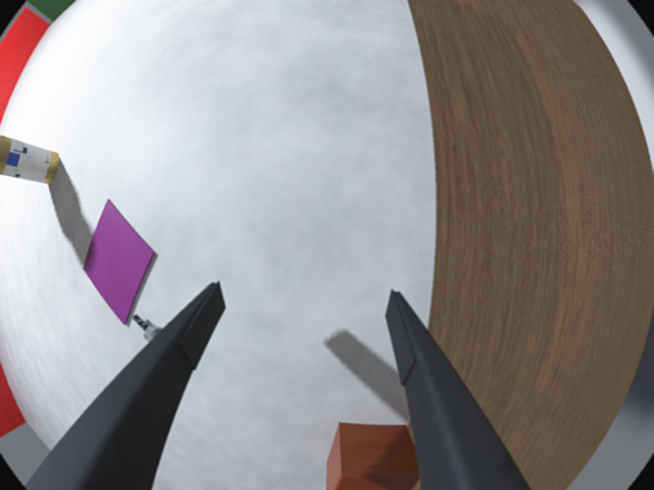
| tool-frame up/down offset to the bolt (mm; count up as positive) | -44 |
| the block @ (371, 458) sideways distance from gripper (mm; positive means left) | -40 |
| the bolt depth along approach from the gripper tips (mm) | 6 |
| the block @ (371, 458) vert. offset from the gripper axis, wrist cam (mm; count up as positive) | -97 |
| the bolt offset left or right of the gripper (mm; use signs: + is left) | 119 |
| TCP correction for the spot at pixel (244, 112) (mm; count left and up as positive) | 47, 89 |
